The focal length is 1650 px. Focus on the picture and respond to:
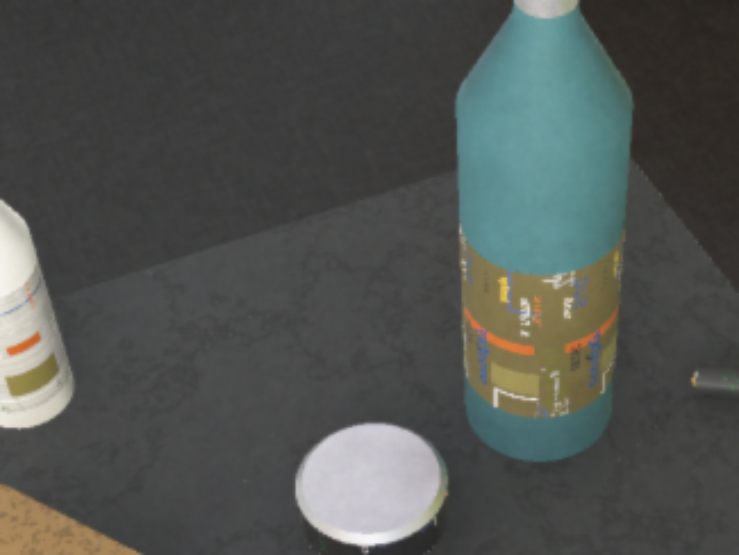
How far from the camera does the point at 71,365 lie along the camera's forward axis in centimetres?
103.6

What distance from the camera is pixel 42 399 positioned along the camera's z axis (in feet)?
3.25

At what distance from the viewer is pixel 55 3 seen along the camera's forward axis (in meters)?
2.38

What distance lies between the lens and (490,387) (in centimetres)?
93.0

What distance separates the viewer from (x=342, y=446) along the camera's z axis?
931mm

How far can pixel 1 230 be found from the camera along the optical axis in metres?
0.91

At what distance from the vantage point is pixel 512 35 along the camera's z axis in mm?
785

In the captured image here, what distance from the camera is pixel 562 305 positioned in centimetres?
86.6

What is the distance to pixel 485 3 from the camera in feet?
7.61
